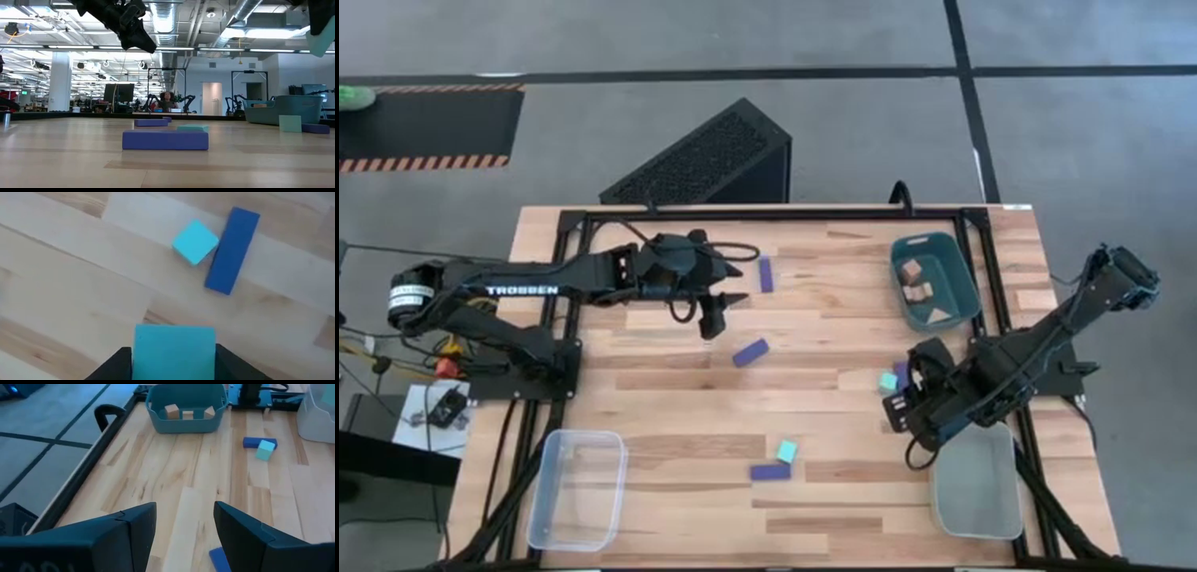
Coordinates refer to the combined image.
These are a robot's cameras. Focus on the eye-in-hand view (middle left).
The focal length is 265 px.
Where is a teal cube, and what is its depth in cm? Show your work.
Position in the image: (195, 242)
Edges: (181, 256), (208, 229)
Size in the image = √((208 - 181)² + (256 - 229)²) = 38 px
Physical size ≈ 3.3 cm
Depth = focal length · physical size / size in the image = 265 · 3.3 / 38 = 23.0 cm
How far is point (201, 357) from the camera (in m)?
0.09
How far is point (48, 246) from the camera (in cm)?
27.8
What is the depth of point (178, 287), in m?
0.26
